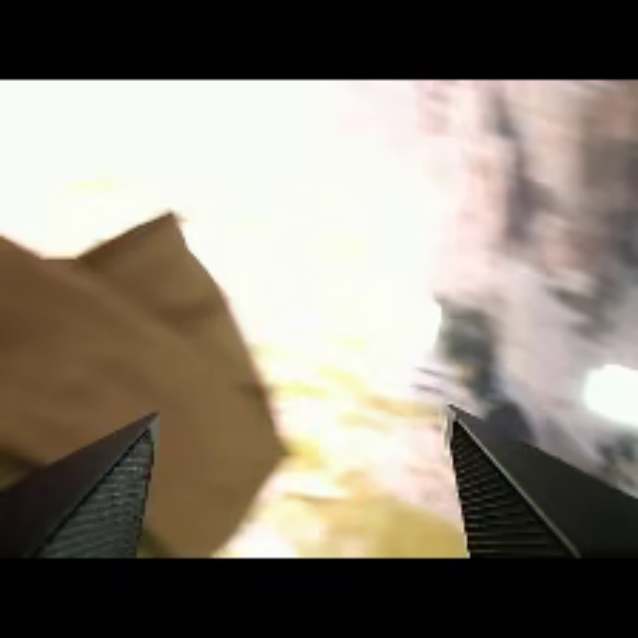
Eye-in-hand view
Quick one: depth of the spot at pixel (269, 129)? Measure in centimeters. approximately 37.9 cm
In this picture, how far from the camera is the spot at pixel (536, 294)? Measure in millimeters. approximately 457 mm
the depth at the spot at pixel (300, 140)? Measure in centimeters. approximately 38.7 cm
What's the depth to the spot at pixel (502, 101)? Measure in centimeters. approximately 45.7 cm
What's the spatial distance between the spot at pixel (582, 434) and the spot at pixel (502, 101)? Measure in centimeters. approximately 23.3 cm
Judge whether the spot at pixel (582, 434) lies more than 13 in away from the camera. yep
